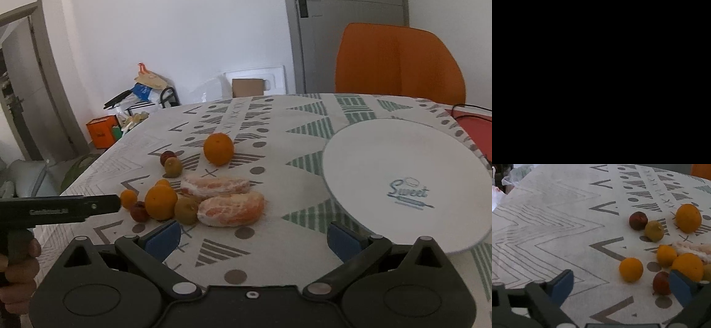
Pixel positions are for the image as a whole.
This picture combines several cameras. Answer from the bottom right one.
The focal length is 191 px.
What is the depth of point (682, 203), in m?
0.346
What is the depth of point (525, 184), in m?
0.315
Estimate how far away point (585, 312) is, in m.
0.157
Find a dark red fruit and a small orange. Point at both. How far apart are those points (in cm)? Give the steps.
Dark red fruit: pixel (659, 283), depth: about 18.3 cm
Small orange: pixel (630, 269), depth: about 18.9 cm
Difference in the image plane: about 3.2 cm
Depth difference = 18.9 - 18.3 = 0.6 cm
Distance = sqrt(difference in the image plane^2 + depth difference^2) = sqrt(3.2^2 + 0.6^2) = 3.3 cm
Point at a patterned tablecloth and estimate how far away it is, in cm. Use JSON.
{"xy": [542, 230], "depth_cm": 22.7}
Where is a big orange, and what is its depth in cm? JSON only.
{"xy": [688, 218], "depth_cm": 26.8}
